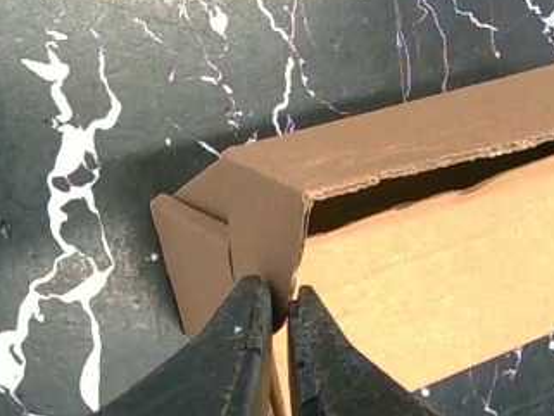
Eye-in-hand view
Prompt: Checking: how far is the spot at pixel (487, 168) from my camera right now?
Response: Somewhere near 18.7 centimeters.

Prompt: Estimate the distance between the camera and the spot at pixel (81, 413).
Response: Depth: 25.6 centimeters.

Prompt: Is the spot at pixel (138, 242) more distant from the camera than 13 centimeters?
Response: Yes.

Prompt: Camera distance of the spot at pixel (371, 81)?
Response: It's 27.3 centimeters away.

